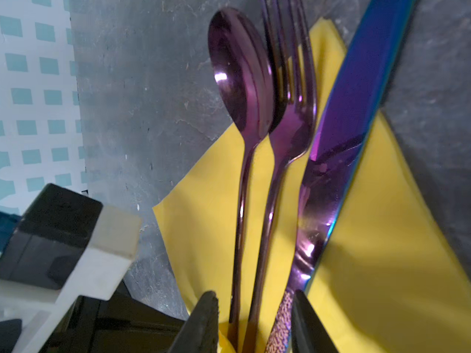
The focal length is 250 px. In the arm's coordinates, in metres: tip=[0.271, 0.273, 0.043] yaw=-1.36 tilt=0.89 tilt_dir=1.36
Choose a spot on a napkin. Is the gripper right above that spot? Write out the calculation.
Napkin: pixel (385, 261)
Spot straight below the gripper: (296, 280)
Error right in the picture ~ 0.036 m
Error up in the picture ~ 0.021 m
Picture right, in the arm's axes = (cos(yaw), sin(yaw)) = (cos(-1.36), sin(-1.36)) = (0.209, -0.978)
Picture up, in the arm's axes = (-sin(yaw), cos(yaw)) = (0.978, 0.209)
Move = error right * picture right + error up * picture up = 0.036 * (0.209, -0.978) + 0.021 * (0.978, 0.209) = (0.028, -0.031) m
Target = tip + move = (0.271, 0.273) + (0.028, -0.031) = (0.299, 0.242) m
Length of the move = sqrt(0.028**2 + (-0.031)**2) = 0.042 m
Lined up (within 0.02 m)? 0.042 >= 0.02, so no
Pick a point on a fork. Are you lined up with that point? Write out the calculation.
Fork: pixel (289, 69)
Spot straight below the gripper: (296, 280)
Error right in the picture ~ -0.005 m
Error up in the picture ~ 0.086 m
Picture right, in the arm's axes = (cos(yaw), sin(yaw)) = (cos(-1.36), sin(-1.36)) = (0.209, -0.978)
Picture up, in the arm's axes = (-sin(yaw), cos(yaw)) = (0.978, 0.209)
Move = error right * picture right + error up * picture up = -0.005 * (0.209, -0.978) + 0.086 * (0.978, 0.209) = (0.083, 0.023) m
Target = tip + move = (0.271, 0.273) + (0.083, 0.023) = (0.354, 0.296) m
Length of the move = sqrt(0.083**2 + 0.023**2) = 0.086 m
Lined up (within 0.02 m)? 0.086 >= 0.02, so no
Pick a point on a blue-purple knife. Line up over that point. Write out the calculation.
Blue-purple knife: pixel (358, 89)
Spot straight below the gripper: (296, 280)
Error right in the picture ~ 0.025 m
Error up in the picture ~ 0.075 m
Picture right, in the arm's axes = (cos(yaw), sin(yaw)) = (cos(-1.36), sin(-1.36)) = (0.209, -0.978)
Picture up, in the arm's axes = (-sin(yaw), cos(yaw)) = (0.978, 0.209)
Move = error right * picture right + error up * picture up = 0.025 * (0.209, -0.978) + 0.075 * (0.978, 0.209) = (0.079, -0.009) m
Target = tip + move = (0.271, 0.273) + (0.079, -0.009) = (0.350, 0.264) m
Length of the move = sqrt(0.079**2 + (-0.009)**2) = 0.080 m
Lined up before the move (within 0.02 m)? 0.080 >= 0.02, so no
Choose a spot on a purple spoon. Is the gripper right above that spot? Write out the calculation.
Purple spoon: pixel (243, 78)
Spot straight below the gripper: (296, 280)
Error right in the picture ~ -0.019 m
Error up in the picture ~ 0.084 m
Picture right, in the arm's axes = (cos(yaw), sin(yaw)) = (cos(-1.36), sin(-1.36)) = (0.209, -0.978)
Picture up, in the arm's axes = (-sin(yaw), cos(yaw)) = (0.978, 0.209)
Move = error right * picture right + error up * picture up = -0.019 * (0.209, -0.978) + 0.084 * (0.978, 0.209) = (0.078, 0.036) m
Target = tip + move = (0.271, 0.273) + (0.078, 0.036) = (0.349, 0.309) m
Length of the move = sqrt(0.078**2 + 0.036**2) = 0.086 m
Lined up (within 0.02 m)? 0.086 >= 0.02, so no
